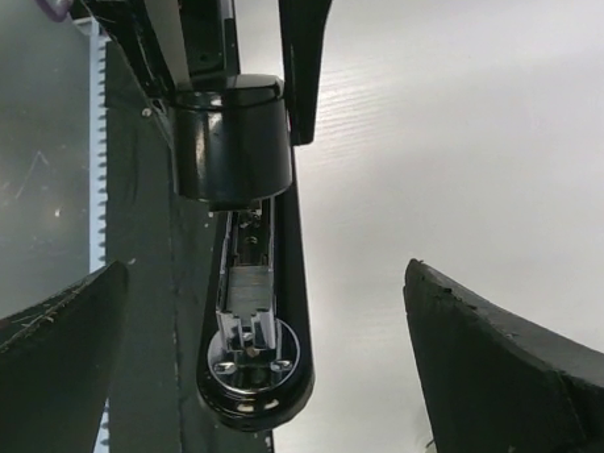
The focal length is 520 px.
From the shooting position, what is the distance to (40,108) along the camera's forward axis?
428 mm

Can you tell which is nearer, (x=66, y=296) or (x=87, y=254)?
(x=66, y=296)

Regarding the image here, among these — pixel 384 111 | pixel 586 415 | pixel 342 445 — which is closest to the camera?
pixel 586 415

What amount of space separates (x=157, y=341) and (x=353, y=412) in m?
0.146

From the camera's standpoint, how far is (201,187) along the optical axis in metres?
0.112

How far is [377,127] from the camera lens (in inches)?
15.34

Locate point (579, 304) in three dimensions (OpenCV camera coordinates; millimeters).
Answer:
(181, 51, 345)

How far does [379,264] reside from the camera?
367 millimetres

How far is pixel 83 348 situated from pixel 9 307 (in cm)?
33.1

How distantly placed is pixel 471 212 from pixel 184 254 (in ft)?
0.687

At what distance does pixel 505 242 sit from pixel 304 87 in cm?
27.6

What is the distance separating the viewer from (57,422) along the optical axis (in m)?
0.101

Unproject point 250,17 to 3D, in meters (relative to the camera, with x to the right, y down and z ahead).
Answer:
(-0.043, -0.176, 0.425)

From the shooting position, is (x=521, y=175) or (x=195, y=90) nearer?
(x=195, y=90)

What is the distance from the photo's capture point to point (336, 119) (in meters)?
0.395

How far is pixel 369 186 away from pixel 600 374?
0.308 m

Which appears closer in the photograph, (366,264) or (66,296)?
(66,296)

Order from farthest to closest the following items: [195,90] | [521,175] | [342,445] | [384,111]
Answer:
[384,111], [521,175], [342,445], [195,90]

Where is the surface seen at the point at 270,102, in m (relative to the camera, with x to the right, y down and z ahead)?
(-0.007, -0.027, 0.111)

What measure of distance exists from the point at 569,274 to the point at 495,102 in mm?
132

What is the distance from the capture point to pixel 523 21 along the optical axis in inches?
15.45

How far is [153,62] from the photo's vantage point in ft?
0.377

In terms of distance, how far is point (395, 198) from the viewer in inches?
14.81
